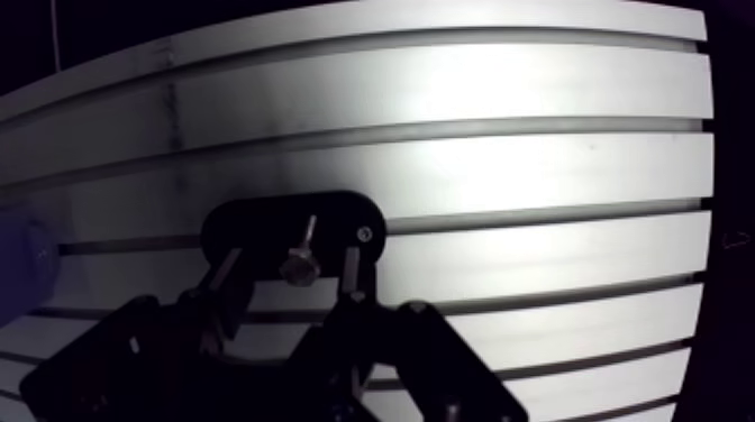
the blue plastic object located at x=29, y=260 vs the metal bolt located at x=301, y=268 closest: metal bolt
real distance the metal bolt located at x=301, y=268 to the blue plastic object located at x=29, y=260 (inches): 9
